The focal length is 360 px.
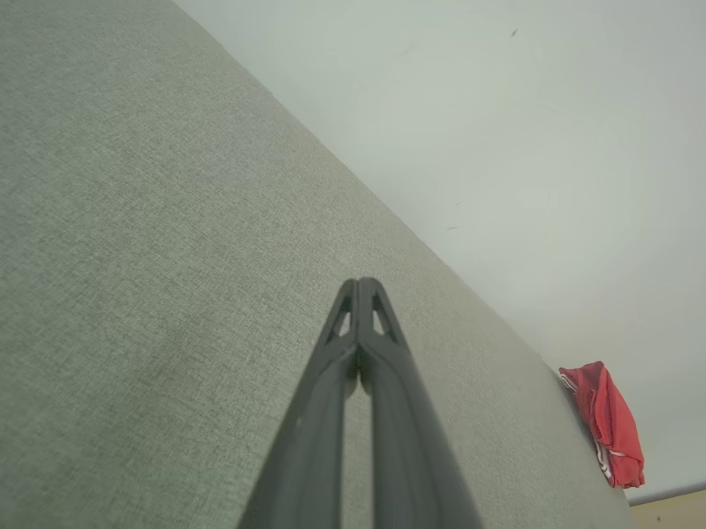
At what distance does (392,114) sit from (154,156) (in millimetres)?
423

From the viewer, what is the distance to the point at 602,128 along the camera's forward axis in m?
0.54

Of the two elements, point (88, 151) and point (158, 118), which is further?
point (158, 118)

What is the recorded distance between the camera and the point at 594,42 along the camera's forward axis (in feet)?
1.59

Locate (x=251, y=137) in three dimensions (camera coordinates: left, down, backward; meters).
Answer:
(0.087, -0.111, -0.312)

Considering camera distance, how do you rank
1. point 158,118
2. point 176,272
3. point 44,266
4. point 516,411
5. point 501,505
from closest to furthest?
point 44,266
point 176,272
point 158,118
point 501,505
point 516,411

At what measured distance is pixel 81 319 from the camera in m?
0.15

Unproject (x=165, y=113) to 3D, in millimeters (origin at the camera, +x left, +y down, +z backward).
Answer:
(129, -105, -247)

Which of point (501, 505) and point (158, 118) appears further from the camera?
point (501, 505)

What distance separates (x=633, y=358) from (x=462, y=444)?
752 millimetres

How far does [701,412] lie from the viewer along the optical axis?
86.9 cm

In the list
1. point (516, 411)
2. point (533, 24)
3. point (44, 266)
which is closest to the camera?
point (44, 266)

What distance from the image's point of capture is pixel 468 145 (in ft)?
1.89

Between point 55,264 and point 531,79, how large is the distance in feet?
1.96

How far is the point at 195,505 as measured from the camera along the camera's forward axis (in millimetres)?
142

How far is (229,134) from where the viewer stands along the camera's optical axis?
28.7 centimetres

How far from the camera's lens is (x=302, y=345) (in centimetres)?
22.1

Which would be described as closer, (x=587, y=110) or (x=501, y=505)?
(x=501, y=505)

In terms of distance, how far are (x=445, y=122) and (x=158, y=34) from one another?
1.316 feet

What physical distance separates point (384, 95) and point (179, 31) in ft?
0.98

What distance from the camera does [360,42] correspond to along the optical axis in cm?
51.2

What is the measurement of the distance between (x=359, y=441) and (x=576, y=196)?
58.6 cm

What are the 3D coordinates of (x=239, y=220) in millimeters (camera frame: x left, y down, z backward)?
(76, -30, -239)
